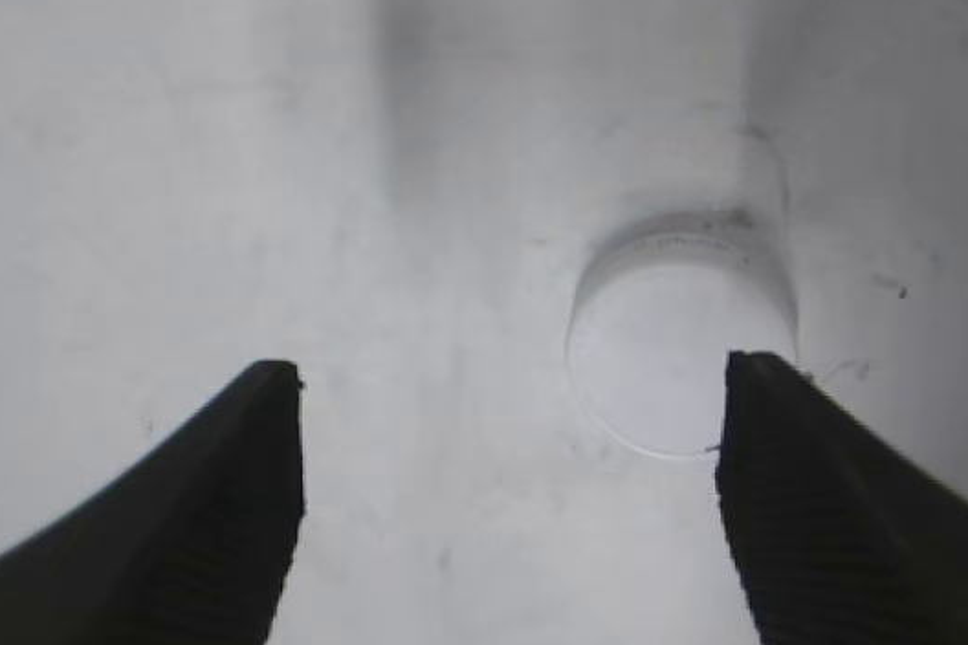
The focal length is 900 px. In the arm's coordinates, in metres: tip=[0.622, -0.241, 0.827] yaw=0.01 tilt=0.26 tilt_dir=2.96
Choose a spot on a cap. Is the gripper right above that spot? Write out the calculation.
Cap: pixel (681, 341)
Spot straight below the gripper: (566, 299)
Gap right in the picture ~ 0.020 m
Gap up in the picture ~ -0.004 m
Picture right, in the arm's axes = (cos(yaw), sin(yaw)) = (cos(0.01), sin(0.01)) = (1.000, 0.010)
Picture up, in the arm's axes = (-sin(yaw), cos(yaw)) = (-0.010, 1.000)
Move = gap right * picture right + gap up * picture up = 0.020 * (1.000, 0.010) + (-0.004) * (-0.010, 1.000) = (0.020, -0.004) m
New position = tip + move = (0.622, -0.241) + (0.020, -0.004) = (0.642, -0.245) m
Length of the move = sqrt(0.020**2 + (-0.004)**2) = 0.02040 m
Lined up (within 0.02 m)? 0.02040 >= 0.02, so no
